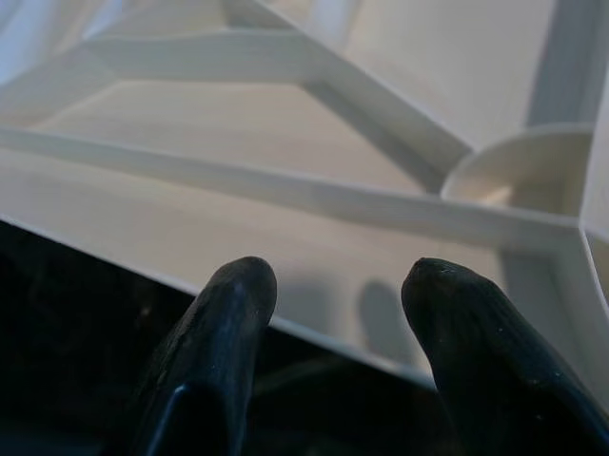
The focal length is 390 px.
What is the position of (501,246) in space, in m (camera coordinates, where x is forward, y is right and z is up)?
(0.125, 0.062, -0.006)

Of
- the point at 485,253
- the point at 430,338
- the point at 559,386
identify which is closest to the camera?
the point at 559,386

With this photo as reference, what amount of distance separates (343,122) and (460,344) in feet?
0.392

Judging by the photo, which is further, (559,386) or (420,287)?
(420,287)

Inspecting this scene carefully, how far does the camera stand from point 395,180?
0.149 metres

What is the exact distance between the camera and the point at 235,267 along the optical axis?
8.5cm

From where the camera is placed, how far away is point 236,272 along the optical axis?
8.2 cm

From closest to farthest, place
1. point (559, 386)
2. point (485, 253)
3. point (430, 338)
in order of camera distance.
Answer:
point (559, 386) < point (430, 338) < point (485, 253)

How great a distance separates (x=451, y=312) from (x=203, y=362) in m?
0.048

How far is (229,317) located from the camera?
71 millimetres

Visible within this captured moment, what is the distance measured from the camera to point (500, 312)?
2.63 inches

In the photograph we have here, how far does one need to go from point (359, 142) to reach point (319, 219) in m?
0.037

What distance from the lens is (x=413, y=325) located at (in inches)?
3.87

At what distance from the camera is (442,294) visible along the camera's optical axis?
0.264 feet

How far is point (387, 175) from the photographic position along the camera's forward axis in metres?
0.150

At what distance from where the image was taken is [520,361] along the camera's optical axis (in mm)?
60

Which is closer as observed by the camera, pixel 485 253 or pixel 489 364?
pixel 489 364

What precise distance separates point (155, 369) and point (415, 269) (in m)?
0.061

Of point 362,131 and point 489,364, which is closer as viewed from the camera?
point 489,364

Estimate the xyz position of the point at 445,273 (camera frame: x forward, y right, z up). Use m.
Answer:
(0.081, 0.029, -0.010)

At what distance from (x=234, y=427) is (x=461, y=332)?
4.5 centimetres

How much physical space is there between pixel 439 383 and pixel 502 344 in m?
0.028

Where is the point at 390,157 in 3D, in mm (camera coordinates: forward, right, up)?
(155, 32, 28)
